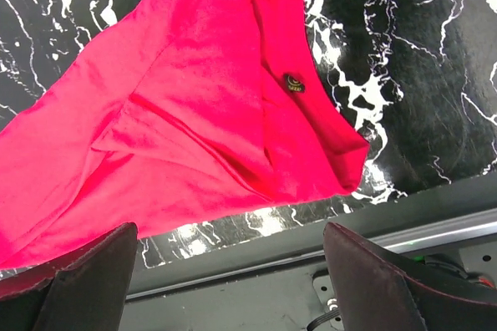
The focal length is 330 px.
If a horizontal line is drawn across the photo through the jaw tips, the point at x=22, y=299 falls below it.
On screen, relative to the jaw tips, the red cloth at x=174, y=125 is higher.
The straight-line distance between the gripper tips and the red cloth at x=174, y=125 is 182 mm.
